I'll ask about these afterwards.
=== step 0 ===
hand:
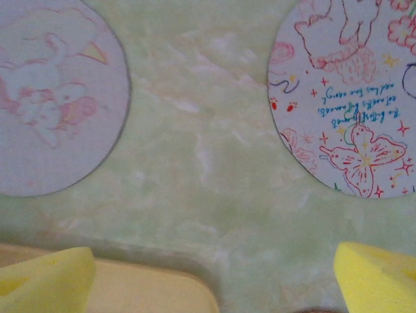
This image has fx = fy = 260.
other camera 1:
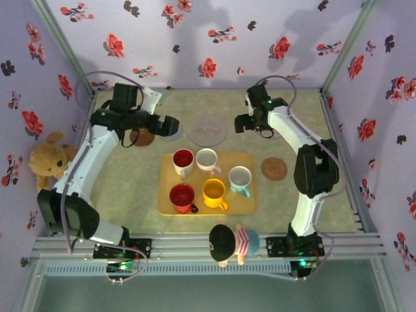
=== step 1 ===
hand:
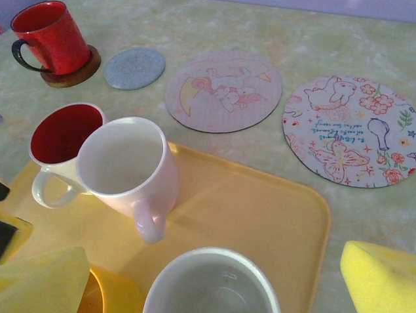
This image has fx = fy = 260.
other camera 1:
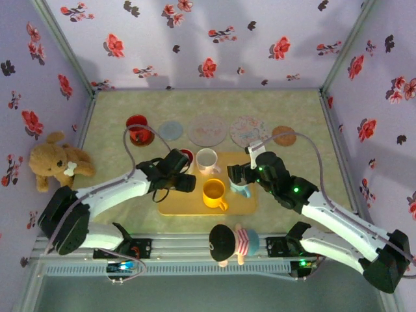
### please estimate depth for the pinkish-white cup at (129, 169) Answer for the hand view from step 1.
28.7cm

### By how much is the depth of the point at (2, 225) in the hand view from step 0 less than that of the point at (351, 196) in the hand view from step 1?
6.3cm

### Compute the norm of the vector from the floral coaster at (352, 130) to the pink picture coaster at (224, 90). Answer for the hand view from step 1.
18.7cm

